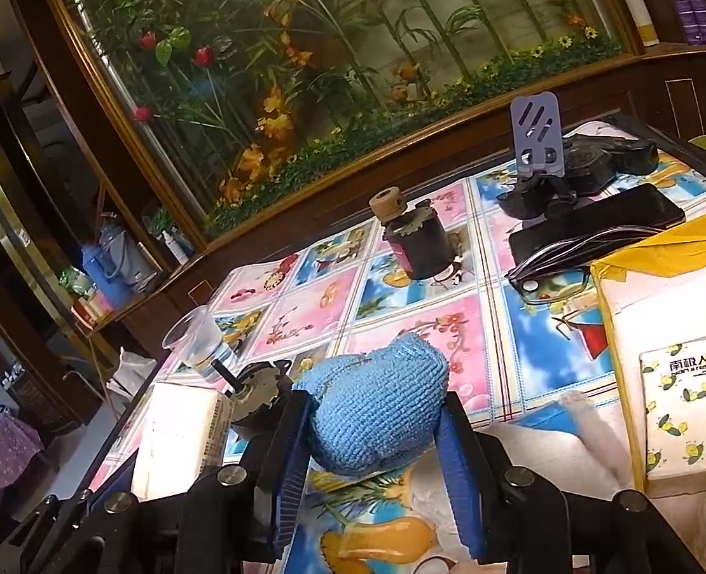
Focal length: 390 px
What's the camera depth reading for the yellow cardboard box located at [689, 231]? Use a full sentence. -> Seen from the camera, the yellow cardboard box located at [689, 231] lies at a depth of 18 cm.
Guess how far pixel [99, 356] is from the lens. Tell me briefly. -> The range from the camera to pixel [99, 356] is 195 cm.
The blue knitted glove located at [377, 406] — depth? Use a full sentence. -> The camera is separated from the blue knitted glove located at [377, 406] by 10 cm.
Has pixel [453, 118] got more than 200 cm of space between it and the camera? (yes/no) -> no
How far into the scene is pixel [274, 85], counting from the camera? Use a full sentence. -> From the viewpoint of this photo, pixel [274, 85] is 123 cm away.
